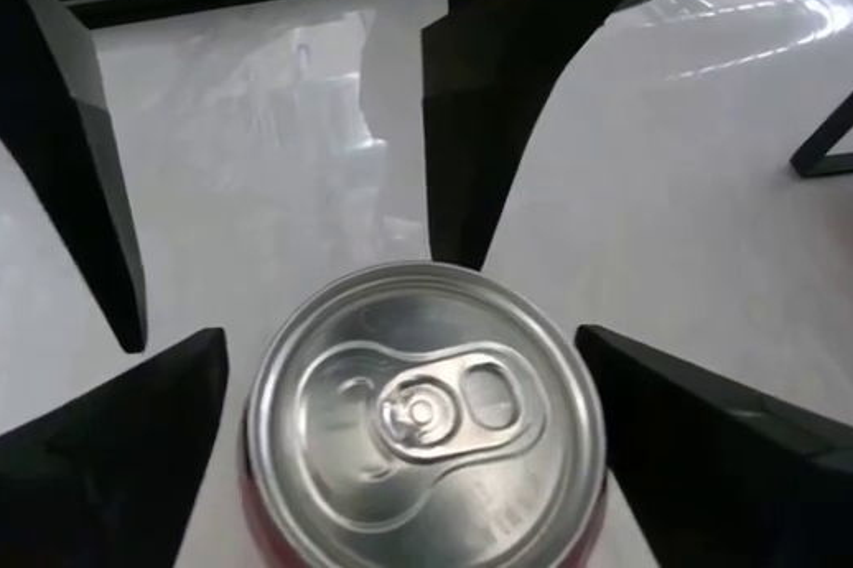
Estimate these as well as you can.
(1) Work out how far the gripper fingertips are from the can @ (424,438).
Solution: 0.023 meters.
